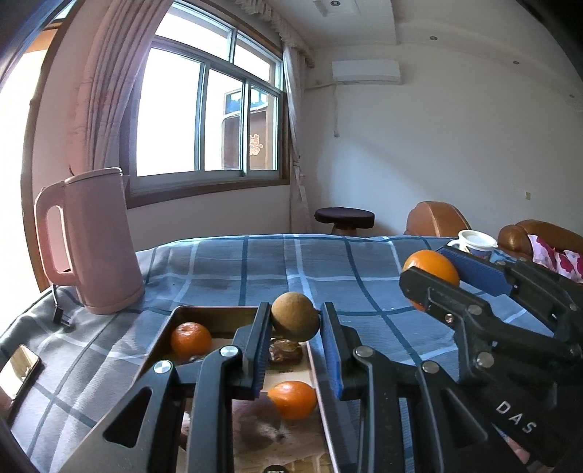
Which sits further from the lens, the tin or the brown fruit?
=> the tin
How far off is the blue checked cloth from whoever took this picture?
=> around 410 millimetres
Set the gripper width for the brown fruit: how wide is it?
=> around 24 millimetres
